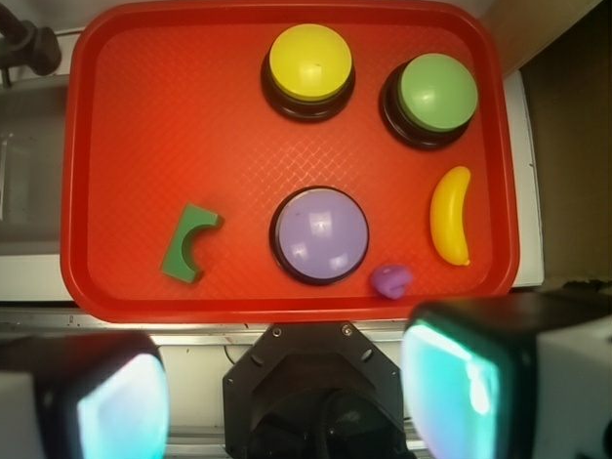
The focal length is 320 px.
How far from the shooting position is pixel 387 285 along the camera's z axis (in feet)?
0.868

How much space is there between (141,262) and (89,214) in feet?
0.218

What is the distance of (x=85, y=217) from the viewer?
27.4cm

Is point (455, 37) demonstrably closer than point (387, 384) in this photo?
No

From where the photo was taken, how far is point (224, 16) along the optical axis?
11.66 inches

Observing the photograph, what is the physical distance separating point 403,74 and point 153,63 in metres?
0.232

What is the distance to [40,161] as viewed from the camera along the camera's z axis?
11.03 inches

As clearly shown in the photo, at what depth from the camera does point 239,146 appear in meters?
0.294

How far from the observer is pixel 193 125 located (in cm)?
29.3

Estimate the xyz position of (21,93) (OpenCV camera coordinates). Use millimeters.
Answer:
(-284, -138, 284)

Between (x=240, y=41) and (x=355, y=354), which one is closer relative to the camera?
(x=355, y=354)

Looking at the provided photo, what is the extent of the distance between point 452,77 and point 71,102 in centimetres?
34.0

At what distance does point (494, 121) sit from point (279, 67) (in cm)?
20.7

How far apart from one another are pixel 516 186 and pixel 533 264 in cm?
7.8

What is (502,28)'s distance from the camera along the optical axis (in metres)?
0.304

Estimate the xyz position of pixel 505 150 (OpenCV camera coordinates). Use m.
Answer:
(0.185, -0.073, 0.299)

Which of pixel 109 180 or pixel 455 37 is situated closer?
pixel 109 180

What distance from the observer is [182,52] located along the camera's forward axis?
29.8 cm

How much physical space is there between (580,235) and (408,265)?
15.5cm

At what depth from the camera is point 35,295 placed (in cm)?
26.9

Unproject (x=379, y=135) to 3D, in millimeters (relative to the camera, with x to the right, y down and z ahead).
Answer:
(69, -88, 305)
